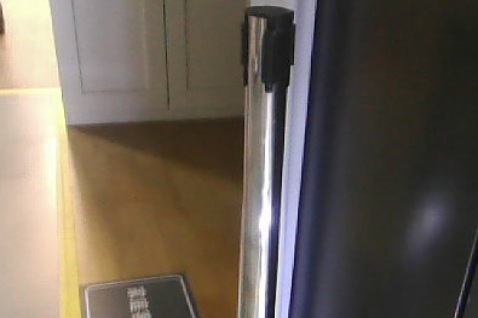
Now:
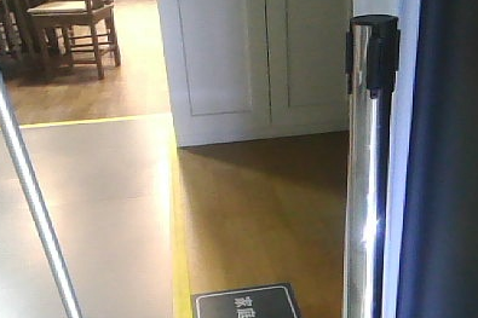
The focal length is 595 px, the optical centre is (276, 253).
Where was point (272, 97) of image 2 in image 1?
[170, 78]
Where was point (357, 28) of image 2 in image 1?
[253, 19]
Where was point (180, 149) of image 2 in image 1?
[70, 127]
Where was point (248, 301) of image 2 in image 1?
[142, 291]
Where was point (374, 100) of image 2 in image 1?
[269, 95]
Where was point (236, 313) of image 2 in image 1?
[129, 304]
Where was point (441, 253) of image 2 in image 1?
[332, 247]
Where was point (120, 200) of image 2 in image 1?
[1, 181]
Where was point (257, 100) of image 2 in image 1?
[153, 81]
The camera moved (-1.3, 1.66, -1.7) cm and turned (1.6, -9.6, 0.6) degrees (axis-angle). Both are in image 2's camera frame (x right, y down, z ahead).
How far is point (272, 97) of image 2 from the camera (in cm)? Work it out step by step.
Same point in image 1: (170, 78)
Lens distortion: small
With the camera's turn undone = (170, 78) rotated by (-1.6, 9.6, -0.6) degrees = (270, 99)
Parallax in x = 270 - 272 = -2 px, too small to triangulate
Depth by eye ≈ 299.2 cm
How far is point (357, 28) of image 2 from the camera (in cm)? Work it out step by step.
Same point in image 1: (253, 19)
Lens distortion: small
With the camera's turn undone = (253, 19) rotated by (-1.6, 9.6, -0.6) degrees = (350, 36)
Parallax in y = 36 - 28 = 8 px, too small to triangulate
Depth by eye ≈ 81.3 cm
